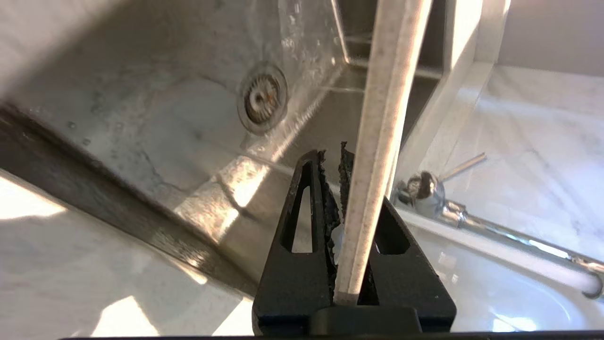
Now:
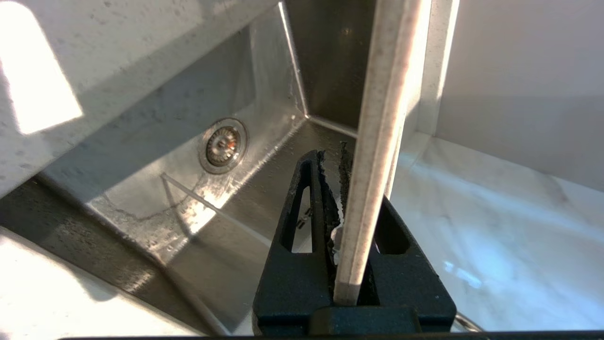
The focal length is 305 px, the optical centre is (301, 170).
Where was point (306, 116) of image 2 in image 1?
[346, 59]
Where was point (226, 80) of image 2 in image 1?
[259, 15]
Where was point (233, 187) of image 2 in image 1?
[278, 146]
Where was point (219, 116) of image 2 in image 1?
[255, 63]
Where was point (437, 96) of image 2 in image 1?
[503, 10]
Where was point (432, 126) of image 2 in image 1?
[495, 51]
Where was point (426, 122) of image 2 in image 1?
[487, 47]
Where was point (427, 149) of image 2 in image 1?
[491, 80]
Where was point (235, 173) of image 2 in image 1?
[279, 129]
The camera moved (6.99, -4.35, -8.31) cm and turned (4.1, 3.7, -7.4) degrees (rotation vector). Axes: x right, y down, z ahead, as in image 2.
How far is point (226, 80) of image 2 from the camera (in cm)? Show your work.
Match in image 1: (259, 15)
Lens distortion: small
With the camera's turn undone = (259, 15) rotated by (-4.1, -3.7, 7.4) degrees = (259, 35)
Shift in y = 35 − 80 = -45 px
Pixels from centre = 35 − 170 = -135 px
Depth = (focal length × move down − pixels from centre × move ahead) / shift = (305 × (-4.35) − (-135) × (-8.31)) / (-45) = (-1326.75 − 1121.85) / (-45) = -2448.6 / (-45) = 54.4 cm
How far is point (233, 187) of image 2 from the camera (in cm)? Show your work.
Match in image 1: (278, 146)
Lens distortion: small
With the camera's turn undone = (278, 146) rotated by (-4.1, -3.7, 7.4) degrees = (260, 164)
Shift in x = 260 − 233 = 27 px
Pixels from centre = 260 − 301 = -41 px
Depth = (focal length × move right − pixels from centre × move ahead) / shift = (305 × 6.99 − (-41) × (-8.31)) / 27 = (2131.95 − 340.71) / 27 = 1791.24 / 27 = 66.3 cm
